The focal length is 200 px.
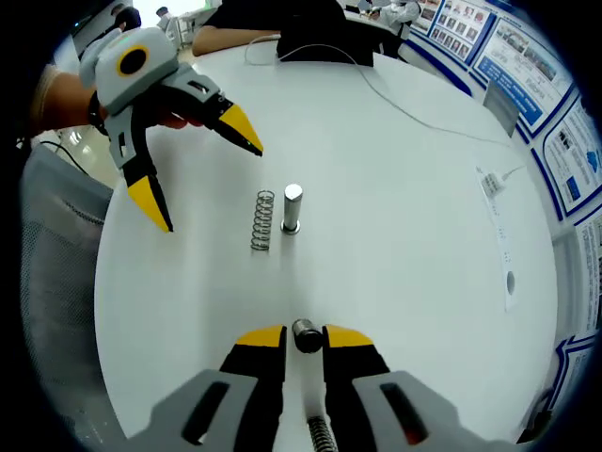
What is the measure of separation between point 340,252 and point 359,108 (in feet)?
0.738

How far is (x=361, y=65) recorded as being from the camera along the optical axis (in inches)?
13.00

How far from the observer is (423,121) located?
269 millimetres

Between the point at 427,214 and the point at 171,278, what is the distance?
0.273 m

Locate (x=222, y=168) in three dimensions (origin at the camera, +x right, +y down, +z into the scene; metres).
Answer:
(-0.086, -0.067, 0.189)

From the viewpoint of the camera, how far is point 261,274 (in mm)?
158

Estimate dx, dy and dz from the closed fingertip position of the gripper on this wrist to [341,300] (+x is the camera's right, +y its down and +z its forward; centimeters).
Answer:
(2.7, -0.4, 3.1)

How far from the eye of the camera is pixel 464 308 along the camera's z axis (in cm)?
16.2

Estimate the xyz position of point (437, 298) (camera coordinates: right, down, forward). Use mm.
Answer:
(138, 70, 164)

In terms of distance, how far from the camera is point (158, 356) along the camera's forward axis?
0.386ft

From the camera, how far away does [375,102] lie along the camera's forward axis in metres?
0.265

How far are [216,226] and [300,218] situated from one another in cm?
7.7

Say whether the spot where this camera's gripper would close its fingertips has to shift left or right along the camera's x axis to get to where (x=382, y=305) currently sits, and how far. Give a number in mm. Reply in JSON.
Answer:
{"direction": "right", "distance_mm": 65}

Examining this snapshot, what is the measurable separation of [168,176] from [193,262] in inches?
4.26

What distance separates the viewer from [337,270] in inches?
6.50

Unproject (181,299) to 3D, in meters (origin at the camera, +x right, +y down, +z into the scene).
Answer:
(-0.107, 0.059, 0.141)

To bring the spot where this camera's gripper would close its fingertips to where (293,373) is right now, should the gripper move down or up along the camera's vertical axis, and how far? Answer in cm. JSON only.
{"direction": "down", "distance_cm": 5.3}

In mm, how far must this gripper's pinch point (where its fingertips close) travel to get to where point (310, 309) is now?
27

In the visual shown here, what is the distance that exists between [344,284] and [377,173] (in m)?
0.129

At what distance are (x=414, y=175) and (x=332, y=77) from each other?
24.0 centimetres

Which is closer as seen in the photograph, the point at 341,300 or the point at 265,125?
the point at 341,300

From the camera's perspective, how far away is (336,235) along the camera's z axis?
176 millimetres

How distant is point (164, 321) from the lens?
0.131 metres

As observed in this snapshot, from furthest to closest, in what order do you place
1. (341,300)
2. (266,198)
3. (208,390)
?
1. (266,198)
2. (341,300)
3. (208,390)

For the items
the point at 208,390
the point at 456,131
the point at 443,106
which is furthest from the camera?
the point at 443,106

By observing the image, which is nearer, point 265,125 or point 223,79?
point 265,125

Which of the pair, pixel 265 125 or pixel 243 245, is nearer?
pixel 243 245
